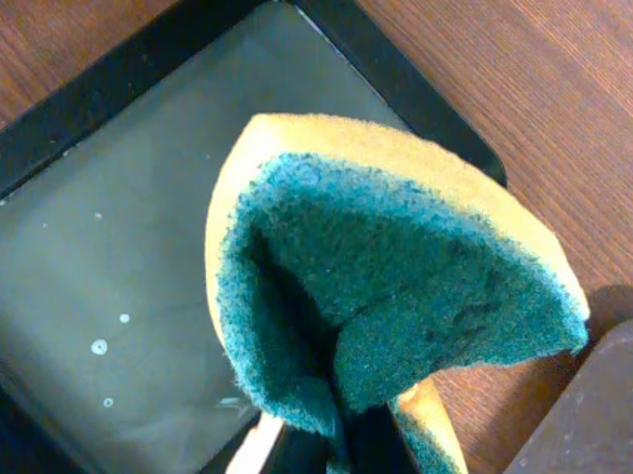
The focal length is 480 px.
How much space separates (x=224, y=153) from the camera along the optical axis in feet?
0.90

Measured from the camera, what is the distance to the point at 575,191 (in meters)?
0.30

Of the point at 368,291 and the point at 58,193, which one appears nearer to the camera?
the point at 368,291

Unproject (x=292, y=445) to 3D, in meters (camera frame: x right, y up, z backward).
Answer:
(-0.003, -0.030, -0.068)

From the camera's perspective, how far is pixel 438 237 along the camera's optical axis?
62mm

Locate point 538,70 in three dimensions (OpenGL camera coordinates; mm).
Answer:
(148, 111, -310)

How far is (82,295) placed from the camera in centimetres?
25.6

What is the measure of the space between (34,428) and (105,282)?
7.8cm

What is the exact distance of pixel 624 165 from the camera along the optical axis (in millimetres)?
309

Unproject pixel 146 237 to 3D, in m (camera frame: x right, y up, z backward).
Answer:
(-0.091, 0.000, -0.264)

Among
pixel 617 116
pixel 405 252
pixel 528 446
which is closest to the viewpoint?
pixel 405 252

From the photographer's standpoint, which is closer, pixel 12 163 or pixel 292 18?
pixel 12 163

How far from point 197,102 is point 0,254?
128mm

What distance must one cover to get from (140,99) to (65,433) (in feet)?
0.58

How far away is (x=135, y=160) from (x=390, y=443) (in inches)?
9.38

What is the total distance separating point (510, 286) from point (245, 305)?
3.6 centimetres

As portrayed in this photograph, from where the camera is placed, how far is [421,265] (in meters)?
0.07

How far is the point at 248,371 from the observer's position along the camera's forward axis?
6.7 centimetres

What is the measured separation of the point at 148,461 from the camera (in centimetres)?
25.0

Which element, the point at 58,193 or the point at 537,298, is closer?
the point at 537,298

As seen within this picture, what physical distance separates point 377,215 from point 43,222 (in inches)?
9.71

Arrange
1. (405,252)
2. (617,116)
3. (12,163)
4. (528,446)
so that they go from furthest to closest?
(617,116)
(528,446)
(12,163)
(405,252)

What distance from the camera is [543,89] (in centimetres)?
30.8
